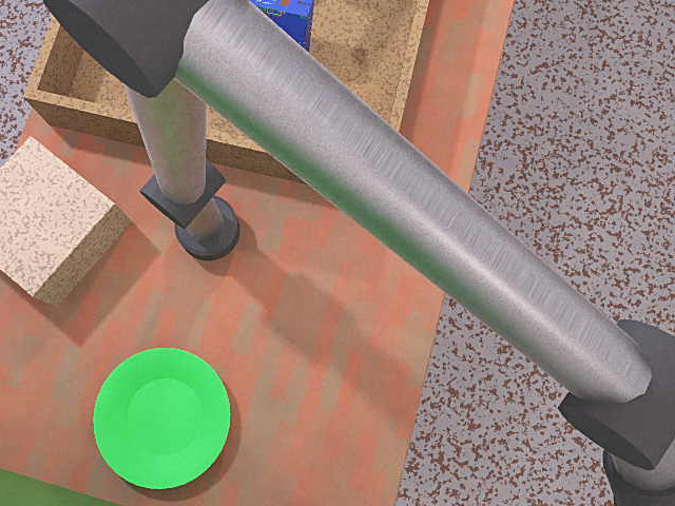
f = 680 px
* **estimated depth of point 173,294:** 74.8 centimetres
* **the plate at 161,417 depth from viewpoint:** 71.4 centimetres
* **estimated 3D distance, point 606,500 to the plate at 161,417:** 104.8 centimetres
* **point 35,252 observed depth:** 68.2 centimetres
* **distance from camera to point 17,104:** 155.0 centimetres
